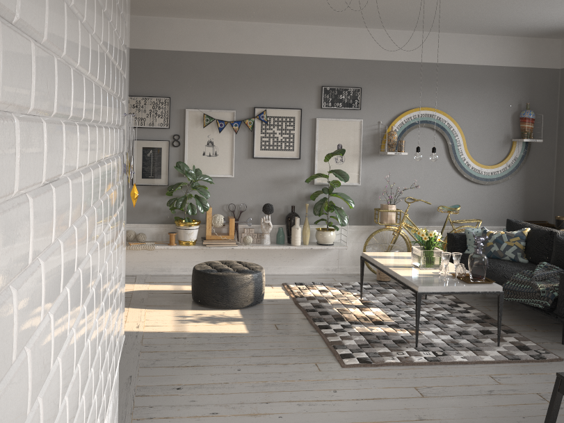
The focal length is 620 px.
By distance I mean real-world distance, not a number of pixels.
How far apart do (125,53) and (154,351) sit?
264 cm

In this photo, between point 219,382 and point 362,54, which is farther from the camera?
point 362,54

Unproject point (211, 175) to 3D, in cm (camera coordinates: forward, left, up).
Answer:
(721, 84, 43)

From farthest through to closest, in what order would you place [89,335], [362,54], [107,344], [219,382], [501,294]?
[362,54] > [501,294] > [219,382] > [107,344] > [89,335]

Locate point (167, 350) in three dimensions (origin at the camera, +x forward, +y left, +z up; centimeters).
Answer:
(476, 88, -106)

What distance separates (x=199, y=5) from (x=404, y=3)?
2079mm

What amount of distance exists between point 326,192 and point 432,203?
5.02ft

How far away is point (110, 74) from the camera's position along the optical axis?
2.08 metres

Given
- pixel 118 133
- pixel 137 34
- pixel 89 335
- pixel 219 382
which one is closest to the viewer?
pixel 89 335

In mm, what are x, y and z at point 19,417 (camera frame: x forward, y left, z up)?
(909, 383, -300)

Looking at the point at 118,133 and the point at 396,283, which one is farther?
the point at 396,283

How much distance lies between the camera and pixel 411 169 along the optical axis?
767cm

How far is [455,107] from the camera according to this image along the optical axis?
25.2 feet

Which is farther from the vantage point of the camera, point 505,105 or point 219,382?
point 505,105

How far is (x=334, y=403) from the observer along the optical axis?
3.97 meters

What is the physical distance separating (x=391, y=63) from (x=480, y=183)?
1883 mm

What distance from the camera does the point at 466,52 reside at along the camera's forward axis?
7.61 metres

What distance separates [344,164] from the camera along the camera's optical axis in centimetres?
748

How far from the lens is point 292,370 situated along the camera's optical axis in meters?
4.47

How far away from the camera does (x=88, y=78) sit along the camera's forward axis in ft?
5.17

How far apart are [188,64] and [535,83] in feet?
14.4

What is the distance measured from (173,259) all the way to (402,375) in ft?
11.7

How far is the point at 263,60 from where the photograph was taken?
717cm
